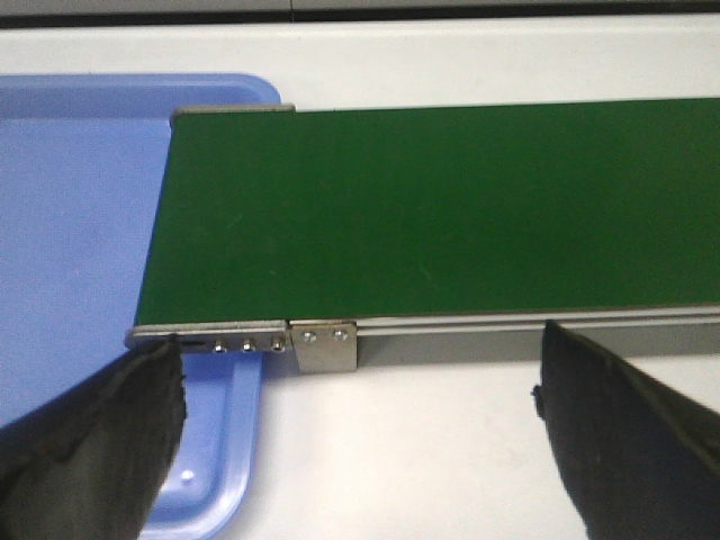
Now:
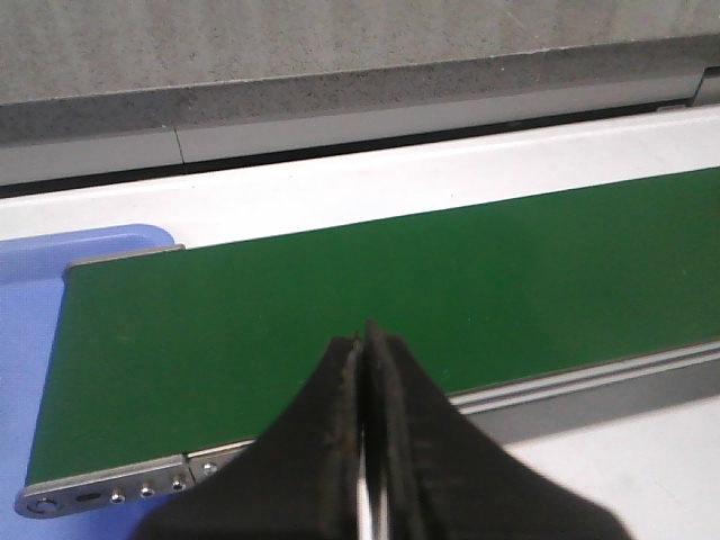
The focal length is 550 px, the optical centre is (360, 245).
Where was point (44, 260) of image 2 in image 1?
[148, 100]
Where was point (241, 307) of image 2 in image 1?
[347, 182]
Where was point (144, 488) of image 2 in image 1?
[246, 345]
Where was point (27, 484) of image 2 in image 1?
[136, 324]
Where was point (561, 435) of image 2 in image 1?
[661, 364]
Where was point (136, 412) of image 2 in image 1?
[240, 273]
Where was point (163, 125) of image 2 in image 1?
out of view
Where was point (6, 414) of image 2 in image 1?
[112, 249]
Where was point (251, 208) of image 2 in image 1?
[357, 71]
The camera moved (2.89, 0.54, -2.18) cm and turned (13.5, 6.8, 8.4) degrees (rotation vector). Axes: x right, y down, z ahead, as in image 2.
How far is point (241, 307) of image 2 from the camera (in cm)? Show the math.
Match in image 1: (347, 182)
Lens distortion: small
Without the rotation = (347, 182) rotated by (-13.5, -6.8, -8.4) degrees = (281, 319)
Shift in x = 281 - 241 = 40 px
Pixels from centre = 281 - 360 = -79 px
Depth = (focal length * move right - pixels from centre * move ahead) / shift = (550 * 2.89 - (-79) * (-2.18)) / 40 = (1589.5 - 172.22) / 40 = 1417.28 / 40 = 35.4 cm
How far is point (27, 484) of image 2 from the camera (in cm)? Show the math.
Match in image 1: (136, 324)
Lens distortion: small
Without the rotation = (136, 324) rotated by (-13.5, -6.8, -8.4) degrees = (61, 515)
Shift in x = 61 - 27 = 34 px
Pixels from centre = 61 - 360 = -299 px
Depth = (focal length * move right - pixels from centre * move ahead) / shift = (550 * 2.89 - (-299) * (-2.18)) / 34 = (1589.5 - 651.82) / 34 = 937.68 / 34 = 27.6 cm
